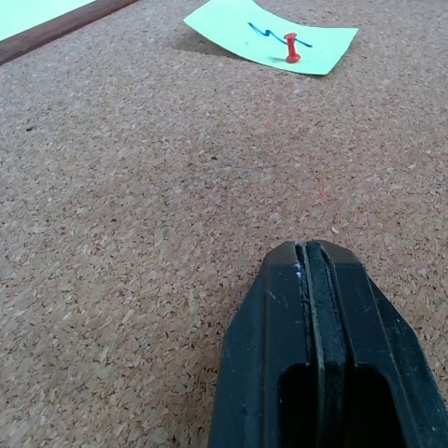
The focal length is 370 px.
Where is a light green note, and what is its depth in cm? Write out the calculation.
Location: (241, 27)
Edges: (190, 14), (341, 55)
Size in the image = sqrt((341 - 190)^2 + (55 - 14)^2) = 156 px
Actual size: about 8.3 cm
Distance = focal length * actual size / size in the image = 370 * 8.3 / 156 = 19.7 cm
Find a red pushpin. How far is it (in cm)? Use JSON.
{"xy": [293, 58], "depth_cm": 18.4}
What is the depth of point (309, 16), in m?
0.223
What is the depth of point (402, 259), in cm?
11.0
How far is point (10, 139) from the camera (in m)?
0.143
